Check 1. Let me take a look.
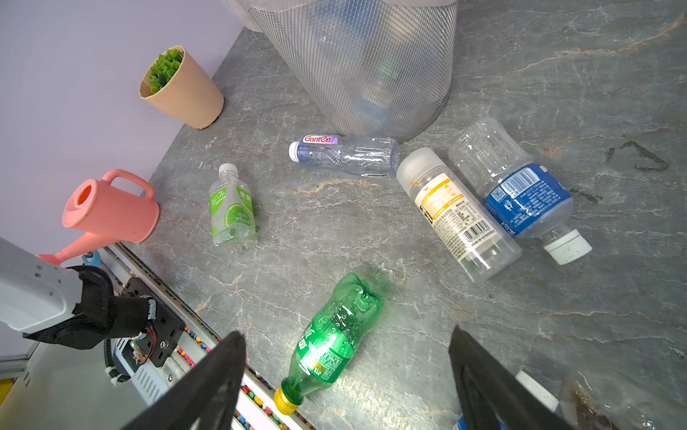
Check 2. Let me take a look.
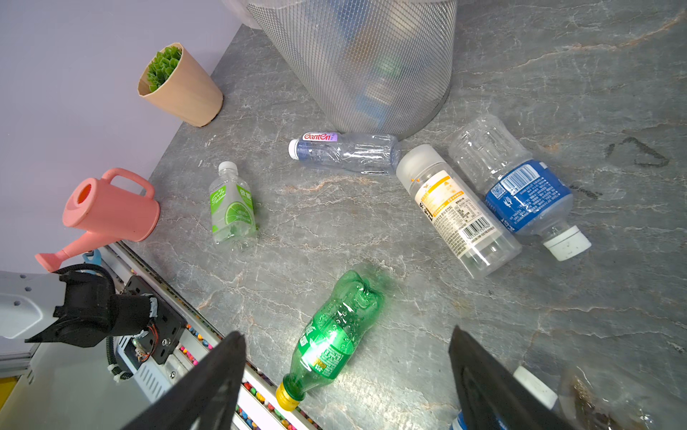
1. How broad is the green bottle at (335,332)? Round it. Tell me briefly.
Around 6 centimeters, I'd say.
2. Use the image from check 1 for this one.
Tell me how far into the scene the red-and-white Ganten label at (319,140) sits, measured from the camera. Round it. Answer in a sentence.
That's 37 centimeters.
